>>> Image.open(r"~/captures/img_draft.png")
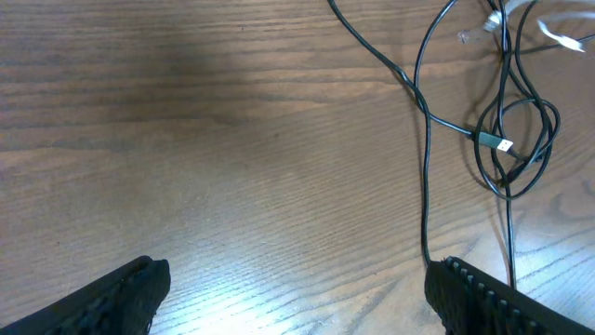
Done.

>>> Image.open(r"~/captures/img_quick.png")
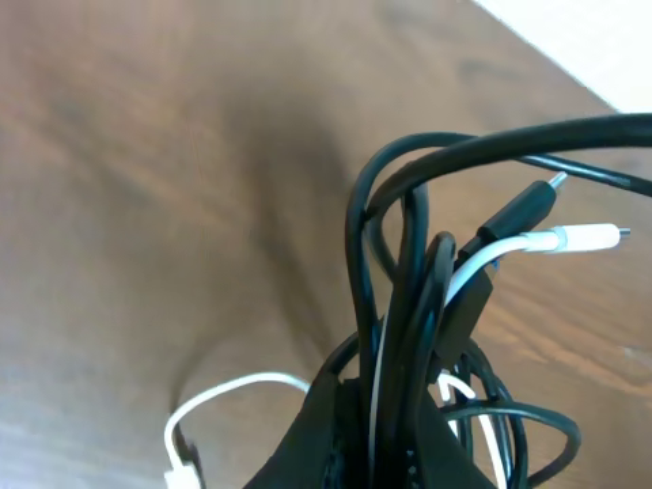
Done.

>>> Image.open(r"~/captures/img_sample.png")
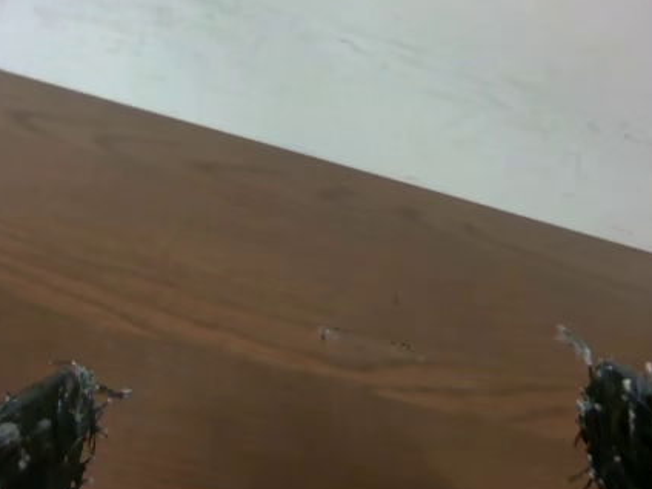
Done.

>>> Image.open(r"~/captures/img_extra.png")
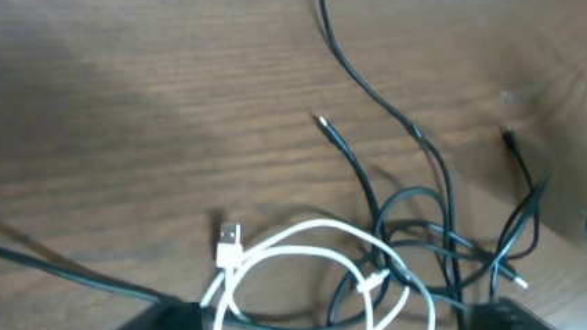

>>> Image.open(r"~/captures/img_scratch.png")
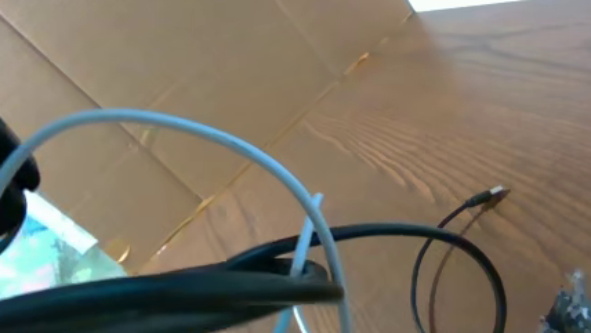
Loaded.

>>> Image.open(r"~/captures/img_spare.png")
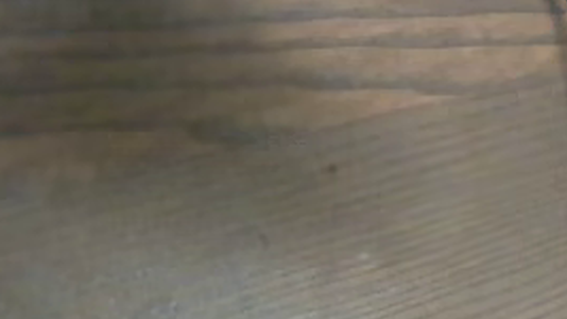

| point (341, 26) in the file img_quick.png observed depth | 15 inches. |
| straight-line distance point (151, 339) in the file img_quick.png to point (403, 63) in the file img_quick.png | 12 inches. |
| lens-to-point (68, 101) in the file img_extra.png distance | 11 inches. |
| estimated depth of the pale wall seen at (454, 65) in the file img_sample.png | 22 inches. |
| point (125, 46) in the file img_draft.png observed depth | 9 inches. |
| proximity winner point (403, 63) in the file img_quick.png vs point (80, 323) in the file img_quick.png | Point (80, 323) in the file img_quick.png. |
